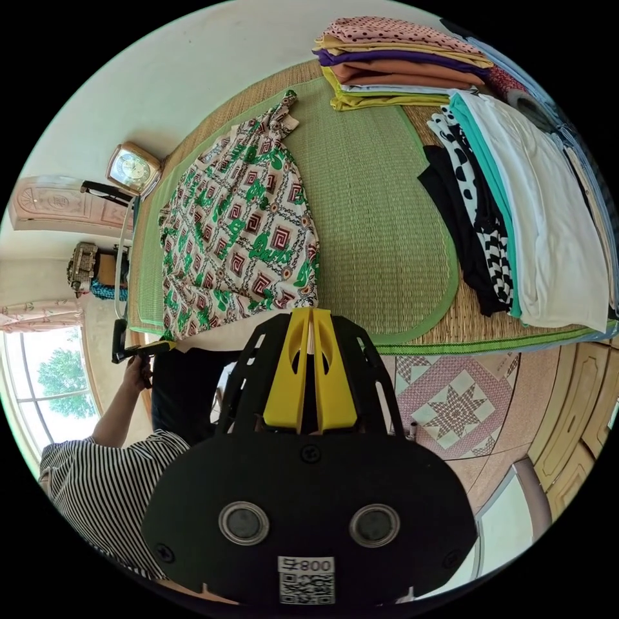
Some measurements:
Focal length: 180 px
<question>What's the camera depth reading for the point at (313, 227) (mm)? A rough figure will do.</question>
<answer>268 mm.</answer>
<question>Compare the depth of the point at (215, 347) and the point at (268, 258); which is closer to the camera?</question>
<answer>The point at (268, 258).</answer>
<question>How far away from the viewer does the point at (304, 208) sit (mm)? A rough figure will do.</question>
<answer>271 mm.</answer>
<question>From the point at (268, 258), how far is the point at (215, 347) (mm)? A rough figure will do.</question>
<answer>245 mm.</answer>
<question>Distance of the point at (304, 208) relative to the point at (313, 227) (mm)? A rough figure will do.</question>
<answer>42 mm.</answer>
